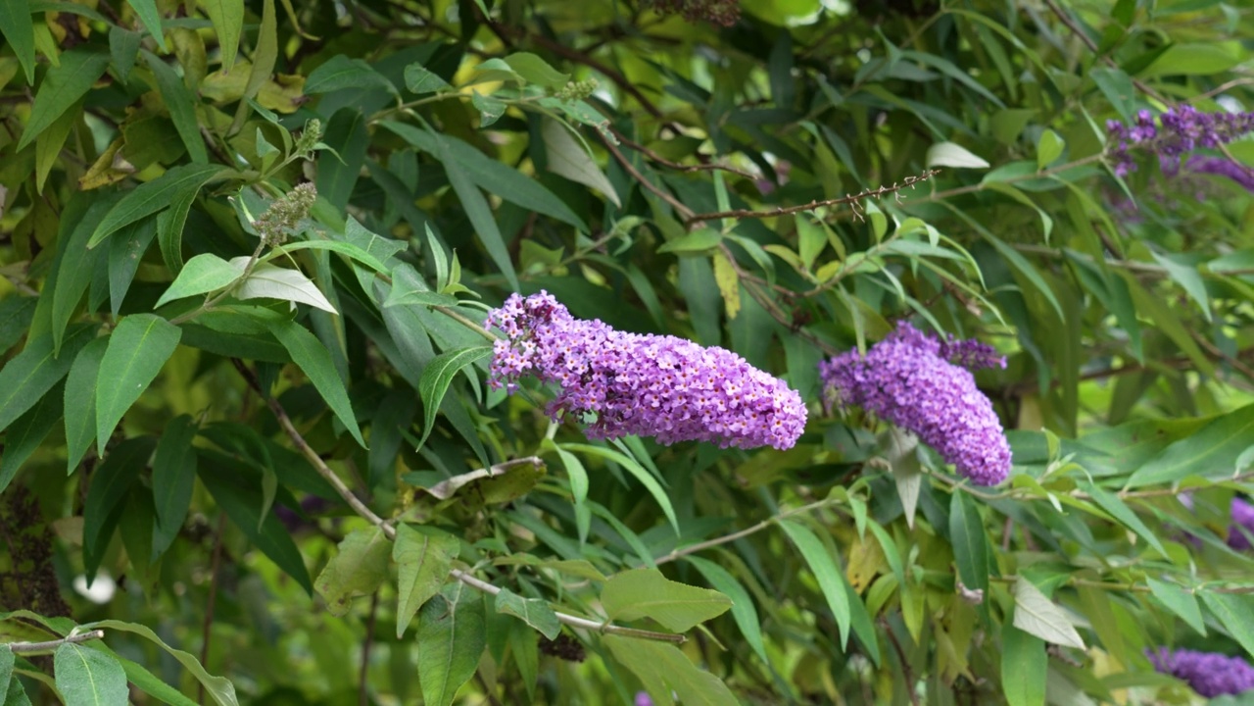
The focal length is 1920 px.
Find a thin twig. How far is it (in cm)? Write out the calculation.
Pixel: (393, 531)
Edge pixels: (235, 366), (682, 641)
Size in the image = √((682 − 235)² + (641 − 366)²) = 525 px
True size ≈ 23.1 cm
Depth = focal length × true size / size in the image = 1920 × 23.1 / 525 = 84.5 cm
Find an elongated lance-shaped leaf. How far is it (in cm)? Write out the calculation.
Pixel: (153, 197)
Edge pixels: (86, 244), (219, 165)
Size in the image = √((219 − 86)² + (244 − 165)²) = 155 px
True size ≈ 6.4 cm
Depth = focal length × true size / size in the image = 1920 × 6.4 / 155 = 79.3 cm
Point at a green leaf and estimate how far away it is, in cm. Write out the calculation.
Pixel: (489, 174)
Edge pixels: (384, 121), (587, 226)
Size in the image = √((587 − 384)² + (226 − 121)²) = 229 px
True size ≈ 11.0 cm
Depth = focal length × true size / size in the image = 1920 × 11.0 / 229 = 92.2 cm
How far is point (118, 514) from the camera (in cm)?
93.4
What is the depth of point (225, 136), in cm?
85.2
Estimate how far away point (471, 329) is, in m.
0.802
